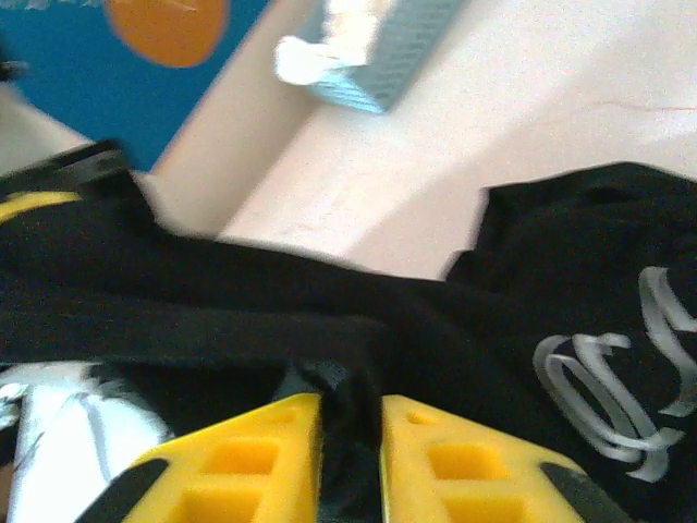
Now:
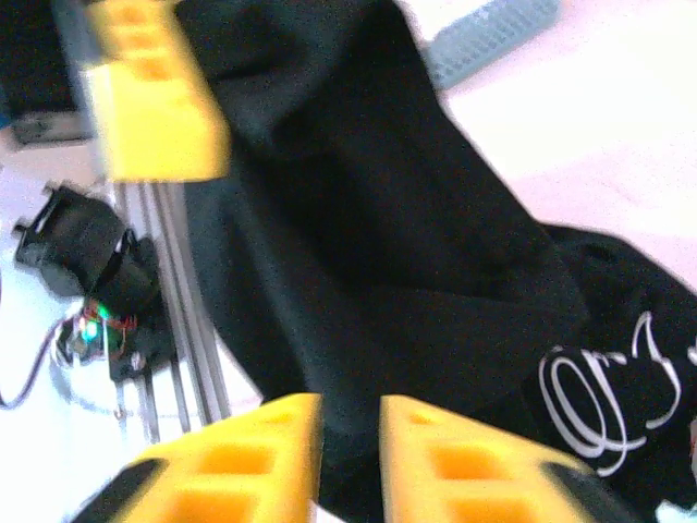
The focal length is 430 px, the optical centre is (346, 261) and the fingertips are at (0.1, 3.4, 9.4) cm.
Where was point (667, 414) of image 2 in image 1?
[691, 394]
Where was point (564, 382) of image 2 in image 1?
[567, 380]
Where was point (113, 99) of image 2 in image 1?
out of view
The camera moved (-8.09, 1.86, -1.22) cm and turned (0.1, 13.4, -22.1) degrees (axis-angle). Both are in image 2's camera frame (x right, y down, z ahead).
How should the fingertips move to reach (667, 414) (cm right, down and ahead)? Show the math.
In image 1: (691, 394)
Lens distortion: small
Corrected for the turn = (691, 394) rotated by (-0.1, -13.4, 22.1) degrees = (490, 466)
Disparity in x = 490 - 667 = -177 px
Pixels from centre = 490 - 346 = 144 px
Depth = (focal length * move right - pixels from centre * move ahead) / disparity = (430 * (-8.09) - 144 * (-1.22)) / (-177) = (-3478.7 - (-175.68)) / (-177) = -3303.02 / (-177) = 18.7 cm
Right of the camera ~ 14.2 cm
Down from the camera ~ 6.7 cm
Offset = (right, down, depth) - fingertips = (14.2, 6.7, 18.7) - (0.1, 3.4, 9.4) = (14.1, 3.3, 9.3) cm
Would the fingertips close on that exact spot? no
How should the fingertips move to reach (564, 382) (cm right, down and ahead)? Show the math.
In image 1: (567, 380)
Lens distortion: small
Corrected for the turn = (567, 380) rotated by (-0.1, -13.4, 22.1) degrees = (399, 423)
Disparity in x = 399 - 564 = -165 px
Pixels from centre = 399 - 346 = 53 px
Depth = (focal length * move right - pixels from centre * move ahead) / disparity = (430 * (-8.09) - 53 * (-1.22)) / (-165) = (-3478.7 - (-64.66)) / (-165) = -3414.04 / (-165) = 20.7 cm
Right of the camera = (x - centre x) * depth / focal length = (564 - 346) * 20.7 / 430 = 10.5 cm
Down from the camera = (y - centre y) * depth / focal length = (382 - 261) * 20.7 / 430 = 5.8 cm
Offset = (right, down, depth) - fingertips = (10.5, 5.8, 20.7) - (0.1, 3.4, 9.4) = (10.4, 2.4, 11.3) cm
Would the fingertips close on that exact spot? no
